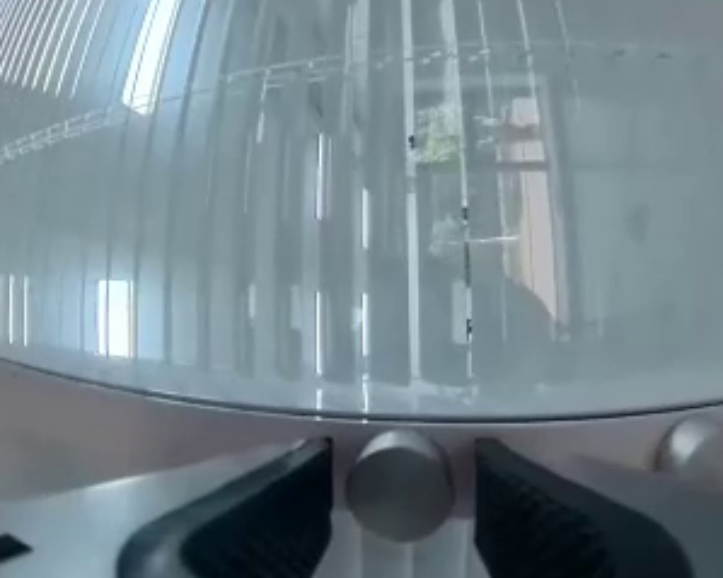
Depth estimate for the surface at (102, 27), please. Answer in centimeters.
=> Approximately 18.9 centimeters.
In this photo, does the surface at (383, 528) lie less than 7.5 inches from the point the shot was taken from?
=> Yes.
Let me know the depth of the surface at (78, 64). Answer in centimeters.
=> Approximately 19.0 centimeters.
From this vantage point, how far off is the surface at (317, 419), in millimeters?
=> Approximately 130 millimeters.
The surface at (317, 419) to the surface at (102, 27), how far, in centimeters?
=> Approximately 28.1 centimeters.
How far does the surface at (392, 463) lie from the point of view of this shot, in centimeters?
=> Approximately 10.7 centimeters.
